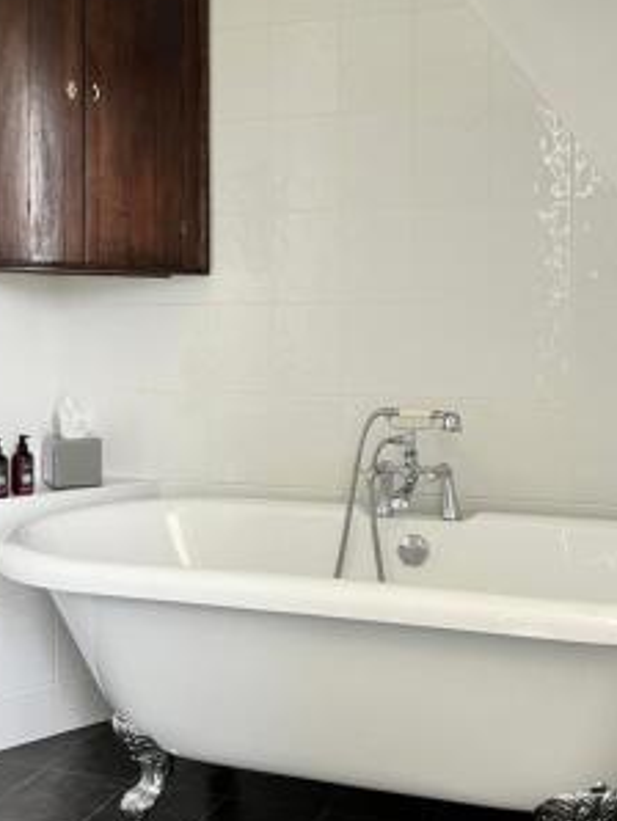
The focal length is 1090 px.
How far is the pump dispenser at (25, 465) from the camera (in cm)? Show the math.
Opposite edges: (23, 433), (23, 496)
Actual span ≈ 17.5 cm
Span in pixels = 496 - 433 = 63 px
Depth = focal length × actual span / span in pixels = 1090 × 17.5 / 63 = 302.8 cm
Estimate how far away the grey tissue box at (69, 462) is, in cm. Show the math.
Opposite edges: (42, 462), (103, 462)
Actual span ≈ 17.4 cm
Span in pixels = 103 - 42 = 61 px
Depth = focal length × actual span / span in pixels = 1090 × 17.4 / 61 = 310.9 cm
